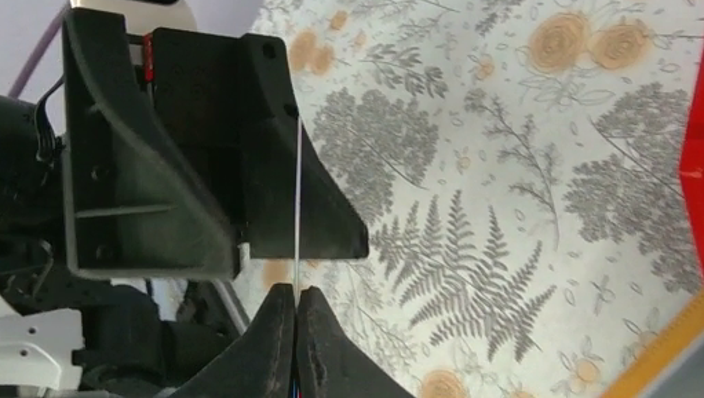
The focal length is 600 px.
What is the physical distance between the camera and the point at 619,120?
13.52 inches

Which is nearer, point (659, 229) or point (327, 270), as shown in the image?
point (659, 229)

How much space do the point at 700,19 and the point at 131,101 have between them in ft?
0.947

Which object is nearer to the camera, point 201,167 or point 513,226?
point 201,167

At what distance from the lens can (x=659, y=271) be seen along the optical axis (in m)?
0.310

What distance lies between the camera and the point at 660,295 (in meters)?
0.307

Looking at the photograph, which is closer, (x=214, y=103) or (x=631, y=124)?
(x=214, y=103)

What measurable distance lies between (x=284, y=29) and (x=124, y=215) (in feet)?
1.492

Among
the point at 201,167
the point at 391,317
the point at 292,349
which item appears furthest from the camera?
the point at 391,317

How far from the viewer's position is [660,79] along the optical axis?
332 millimetres

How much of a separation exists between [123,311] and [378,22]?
1.073 feet

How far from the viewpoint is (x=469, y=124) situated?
42.0 cm

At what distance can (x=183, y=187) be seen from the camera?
187 mm

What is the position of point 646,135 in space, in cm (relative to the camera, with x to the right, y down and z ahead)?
(15.5, -3.3, 33.1)

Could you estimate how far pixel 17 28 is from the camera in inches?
23.41

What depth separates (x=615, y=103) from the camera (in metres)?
0.347

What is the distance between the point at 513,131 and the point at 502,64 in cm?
5.1

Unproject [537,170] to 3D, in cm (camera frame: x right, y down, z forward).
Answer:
(11.2, -1.7, 37.3)

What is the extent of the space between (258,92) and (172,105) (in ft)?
0.119

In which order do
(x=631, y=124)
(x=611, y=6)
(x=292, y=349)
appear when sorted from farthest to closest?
(x=611, y=6), (x=631, y=124), (x=292, y=349)

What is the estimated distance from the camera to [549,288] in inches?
13.78

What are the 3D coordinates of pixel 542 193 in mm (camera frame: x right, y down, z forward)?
(112, -3, 367)

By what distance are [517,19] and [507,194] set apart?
0.120 metres
